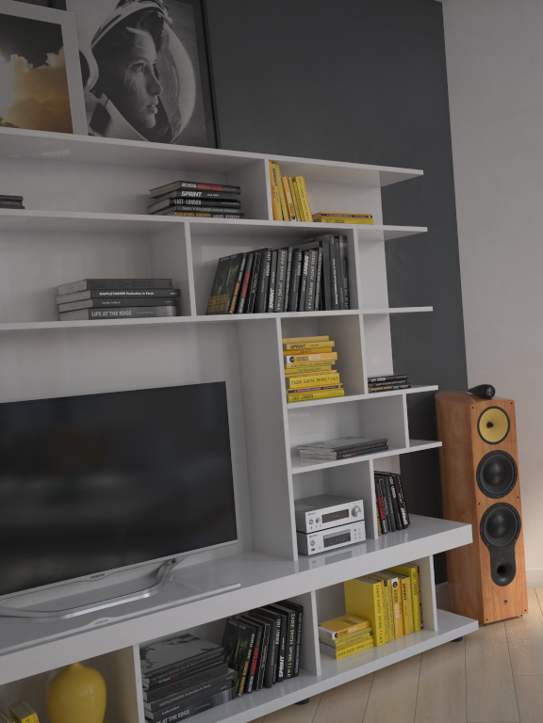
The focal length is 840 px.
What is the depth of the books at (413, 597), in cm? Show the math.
Edge pixels: (393, 565), (421, 629)
Real size ≈ 29.8 cm
Size in the image = √((421 - 393)² + (629 - 565)²) = 70 px
Depth = focal length × real size / size in the image = 840 × 29.8 / 70 = 357.6 cm
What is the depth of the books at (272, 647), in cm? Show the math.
Edge pixels: (258, 608), (271, 687)
Real size ≈ 30.2 cm
Size in the image = √((271 - 258)² + (687 - 608)²) = 80 px
Depth = focal length × real size / size in the image = 840 × 30.2 / 80 = 317.1 cm
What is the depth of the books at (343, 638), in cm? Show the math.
Edge pixels: (319, 639), (371, 634)
Real size ≈ 21.2 cm
Size in the image = √((371 - 319)² + (639 - 634)²) = 52 px
Depth = focal length × real size / size in the image = 840 × 21.2 / 52 = 342.5 cm
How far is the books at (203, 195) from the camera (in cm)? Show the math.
Edge pixels: (161, 194), (239, 195)
Real size ≈ 29.1 cm
Size in the image = √((239 - 161)² + (195 - 194)²) = 78 px
Depth = focal length × real size / size in the image = 840 × 29.1 / 78 = 313.4 cm
